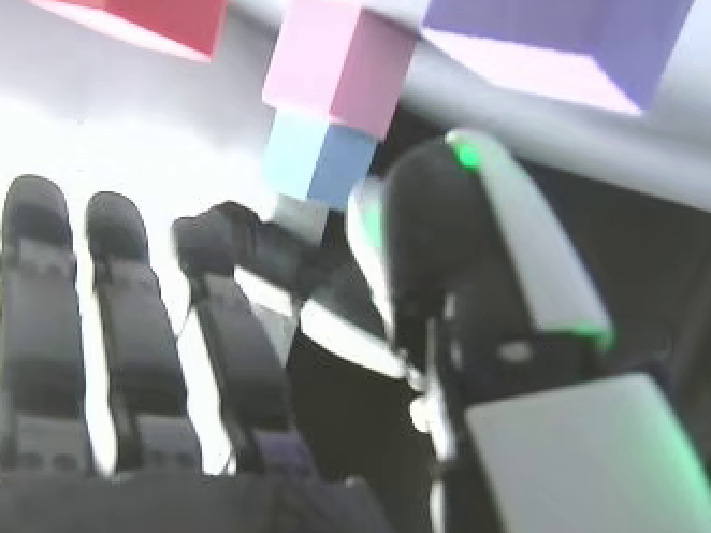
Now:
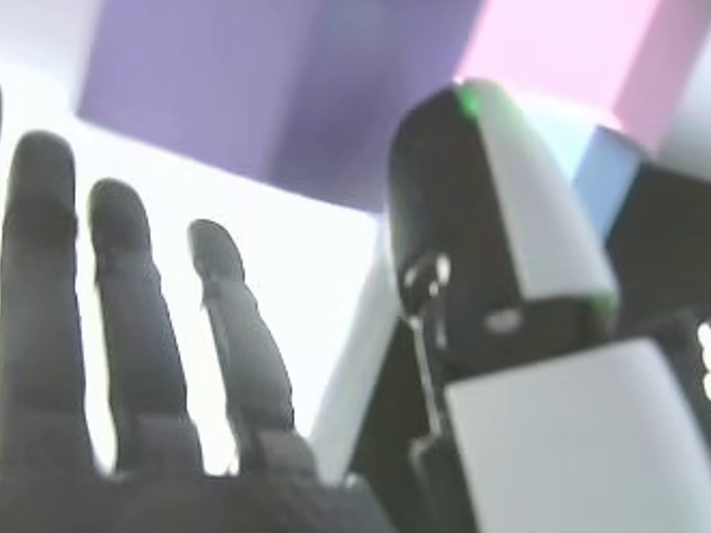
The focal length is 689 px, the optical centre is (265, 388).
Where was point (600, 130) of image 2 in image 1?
[334, 121]
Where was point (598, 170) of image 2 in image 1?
[340, 144]
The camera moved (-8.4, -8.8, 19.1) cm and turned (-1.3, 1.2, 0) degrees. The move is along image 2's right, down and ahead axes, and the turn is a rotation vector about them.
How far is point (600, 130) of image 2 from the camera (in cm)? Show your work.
In image 1: (334, 121)
Lens distortion: too large to triangulate
Depth ≈ 24.0 cm
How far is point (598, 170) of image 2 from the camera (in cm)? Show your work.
In image 1: (340, 144)
Lens distortion: small
Corrected for the turn = (340, 144) rotated by (1.3, -1.2, 0) degrees = (326, 127)
Shift in x = 326 - 598 = -272 px
Pixels from centre = 326 - 265 = 61 px
Depth = (focal length · move right - pixels from centre · move ahead) / shift = (689 · (-8.4) - 61 · 19.1) / (-272) = (-5787.6 - 1165.1) / (-272) = -6952.7 / (-272) = 25.6 cm
